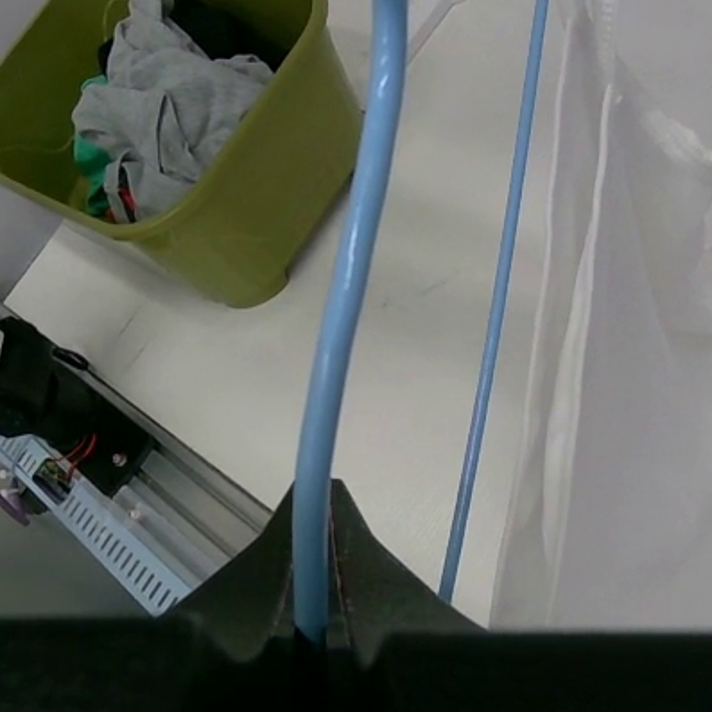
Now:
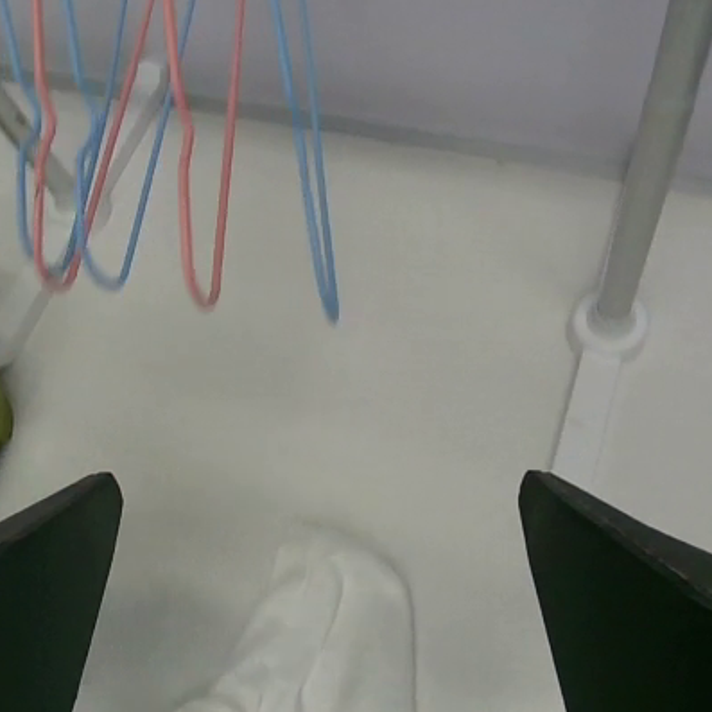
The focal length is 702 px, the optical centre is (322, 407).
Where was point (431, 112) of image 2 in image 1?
out of view
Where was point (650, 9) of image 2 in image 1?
out of view
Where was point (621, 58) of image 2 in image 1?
out of view
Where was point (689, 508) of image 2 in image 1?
out of view
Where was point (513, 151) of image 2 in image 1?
out of view
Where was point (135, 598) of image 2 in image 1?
[467, 305]
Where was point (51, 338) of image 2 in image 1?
[411, 88]
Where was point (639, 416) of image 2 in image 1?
out of view
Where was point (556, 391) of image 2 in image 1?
out of view
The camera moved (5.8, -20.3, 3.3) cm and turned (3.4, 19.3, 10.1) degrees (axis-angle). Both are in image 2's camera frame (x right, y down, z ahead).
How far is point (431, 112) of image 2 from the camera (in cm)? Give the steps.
Match in image 1: out of view, so can't triangulate
Depth ≈ 66.4 cm
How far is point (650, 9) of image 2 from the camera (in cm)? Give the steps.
Match in image 1: out of view, so can't triangulate
Depth ≈ 50.2 cm
